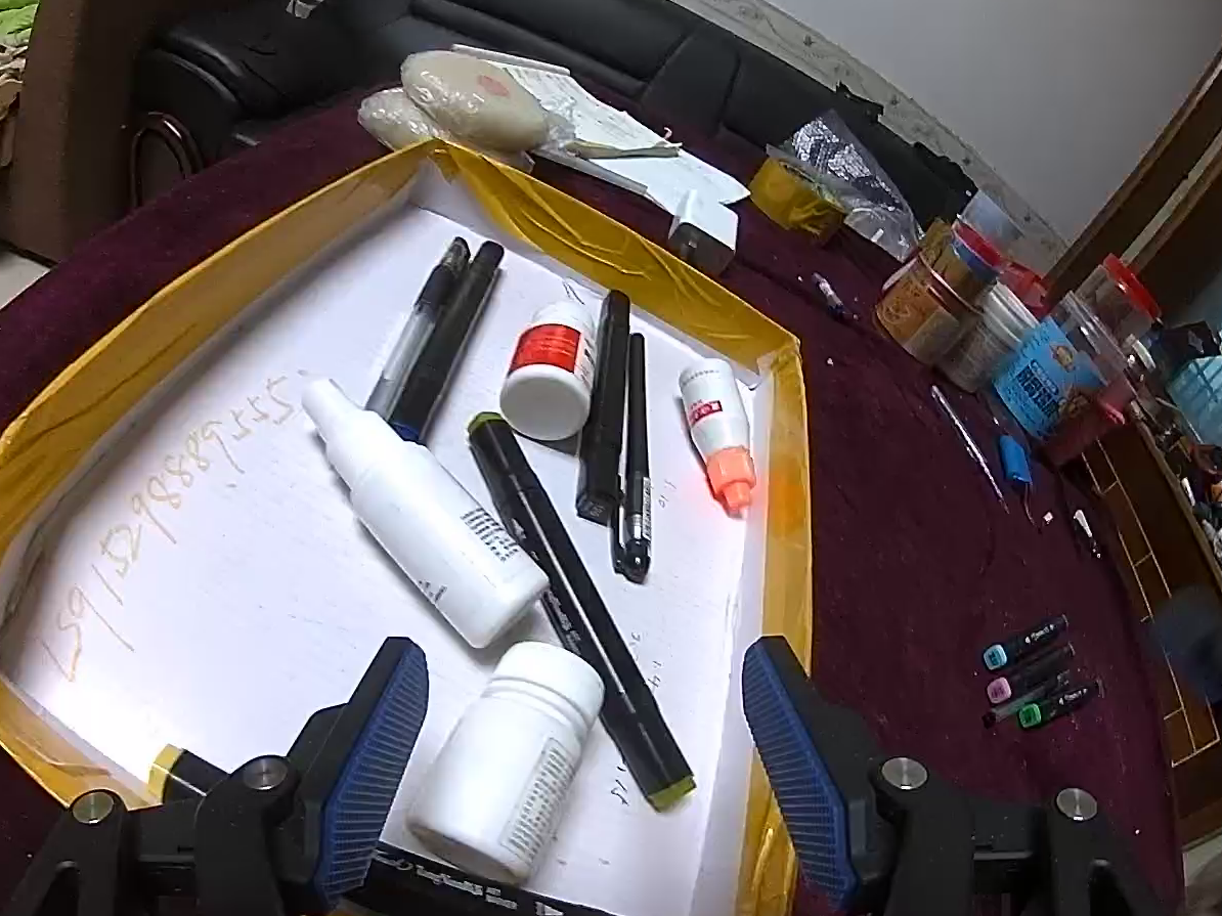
Is the spray bottle at (432,516) too big across to fit between gripper fingers set to 2 inches? (Y/N)
N
For the yellow-rimmed tray at (785,470) to reach the white pill bottle at (514,761), which vertical direction in the image does it need to move?
down
Is the white pill bottle at (514,761) located up or down from the spray bottle at (432,516), as seen in the picture?
down
Along the horizontal axis of the image, is the yellow-rimmed tray at (785,470) left or right of the white pill bottle at (514,761)?
right
in the frame, does the yellow-rimmed tray at (785,470) sit left or right of the spray bottle at (432,516)?
right
depth check: moving the spray bottle at (432,516) to the yellow-rimmed tray at (785,470), does it go closer to the camera or farther from it?
farther
Seen from the camera, does the white pill bottle at (514,761) appear closer or farther than the yellow-rimmed tray at (785,470)?
closer
